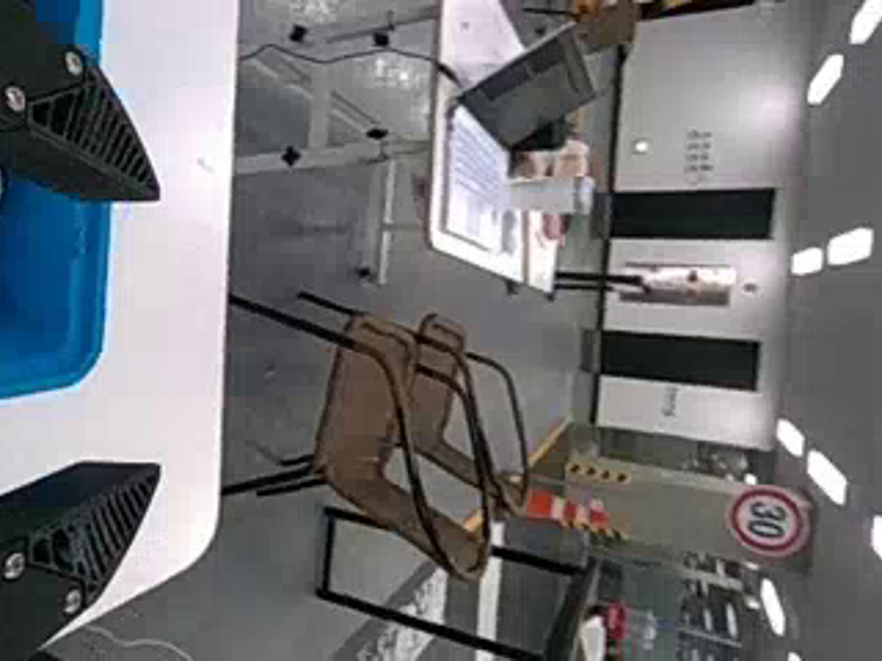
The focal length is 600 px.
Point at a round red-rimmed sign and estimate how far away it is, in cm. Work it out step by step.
Location: (767, 519)
Endpoints: (767, 488), (767, 554)
Apparent size = 554 - 488 = 66 px
Real size ≈ 46.2 cm
Depth = focal length * real size / apparent size = 600 * 46.2 / 66 = 420.0 cm
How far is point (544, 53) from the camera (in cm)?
105.9
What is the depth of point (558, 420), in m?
7.23
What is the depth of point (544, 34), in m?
4.61
